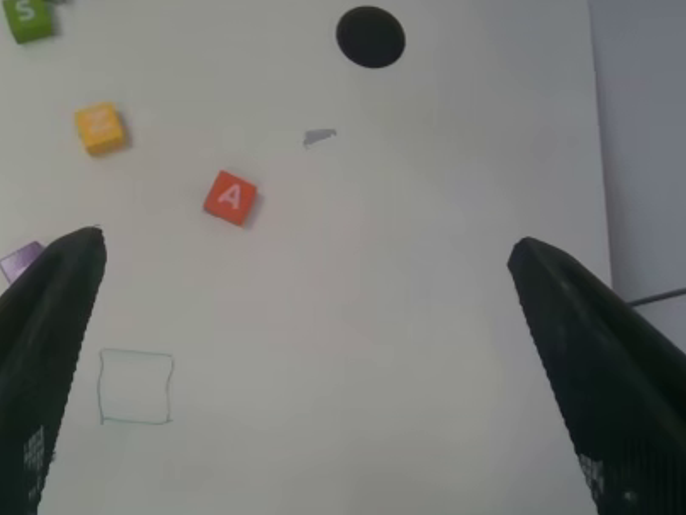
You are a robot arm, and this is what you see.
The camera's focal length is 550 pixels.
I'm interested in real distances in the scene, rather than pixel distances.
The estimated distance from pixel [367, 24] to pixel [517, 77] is 13.6 centimeters.
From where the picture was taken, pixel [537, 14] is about 52.3 centimeters away.
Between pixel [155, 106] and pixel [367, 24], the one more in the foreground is pixel [155, 106].
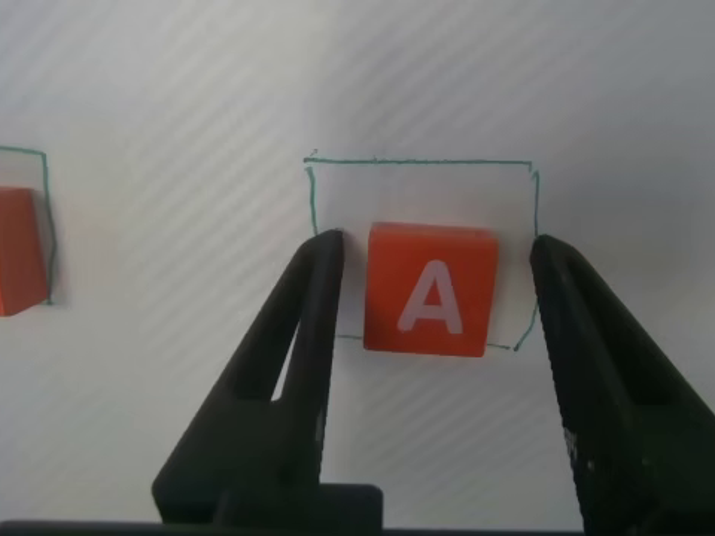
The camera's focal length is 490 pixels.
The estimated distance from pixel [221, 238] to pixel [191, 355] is 3.5 centimeters.
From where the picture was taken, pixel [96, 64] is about 11.9 centimeters away.
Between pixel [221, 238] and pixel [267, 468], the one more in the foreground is pixel [267, 468].
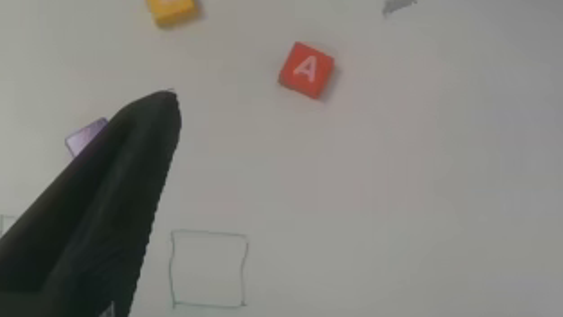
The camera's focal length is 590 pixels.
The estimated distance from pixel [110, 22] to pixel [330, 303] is 25.1 centimeters.
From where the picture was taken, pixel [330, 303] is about 39.0 centimeters away.
